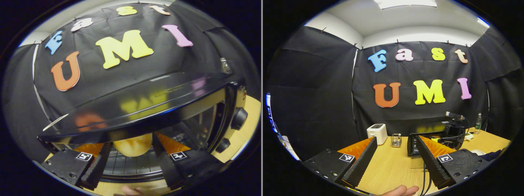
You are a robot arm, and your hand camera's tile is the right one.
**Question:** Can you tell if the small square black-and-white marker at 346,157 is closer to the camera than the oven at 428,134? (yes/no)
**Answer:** yes

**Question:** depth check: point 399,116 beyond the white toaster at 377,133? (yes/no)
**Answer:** yes

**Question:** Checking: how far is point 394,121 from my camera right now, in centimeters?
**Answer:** 83.2 centimeters

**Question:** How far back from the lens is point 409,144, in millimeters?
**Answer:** 377 millimeters

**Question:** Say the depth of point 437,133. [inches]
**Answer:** 13.6 inches

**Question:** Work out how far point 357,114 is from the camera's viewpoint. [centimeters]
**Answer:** 90.7 centimeters

